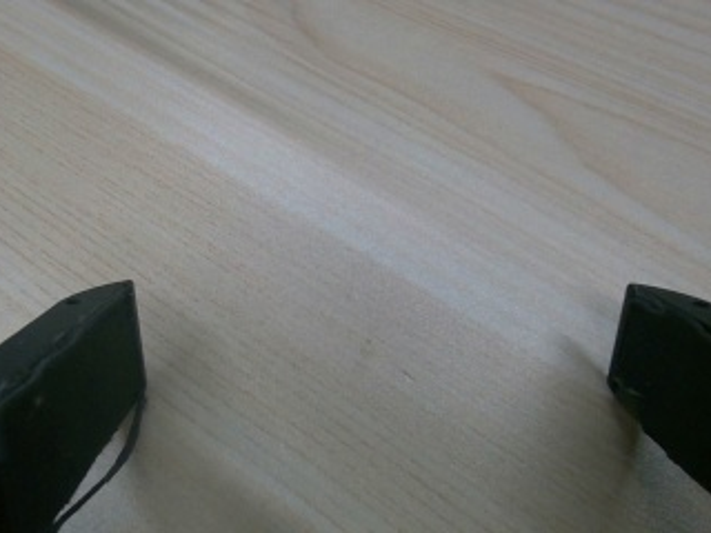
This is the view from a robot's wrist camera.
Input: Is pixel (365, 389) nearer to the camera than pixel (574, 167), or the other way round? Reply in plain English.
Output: Looking at pixel (574, 167) and pixel (365, 389), what sits nearer the lens is pixel (365, 389).
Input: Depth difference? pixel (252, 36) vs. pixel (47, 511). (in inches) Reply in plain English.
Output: Pixel (252, 36) is farther from the camera than pixel (47, 511) by 3.3 inches.
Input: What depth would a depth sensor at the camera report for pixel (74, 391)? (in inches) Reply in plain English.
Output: Pixel (74, 391) lies at roughly 2.4 inches from the camera.
